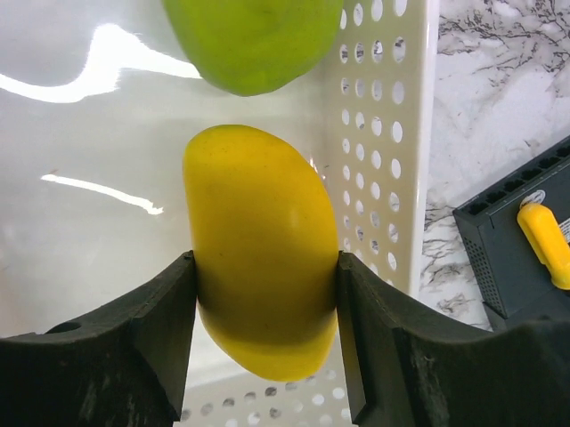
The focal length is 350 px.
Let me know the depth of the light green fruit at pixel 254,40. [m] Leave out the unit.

0.117

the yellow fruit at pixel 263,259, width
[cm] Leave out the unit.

5.3

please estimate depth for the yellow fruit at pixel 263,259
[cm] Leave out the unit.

11.9

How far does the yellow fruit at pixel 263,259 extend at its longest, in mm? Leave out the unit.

99

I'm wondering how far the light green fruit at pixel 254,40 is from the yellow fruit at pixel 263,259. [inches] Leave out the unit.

2.9

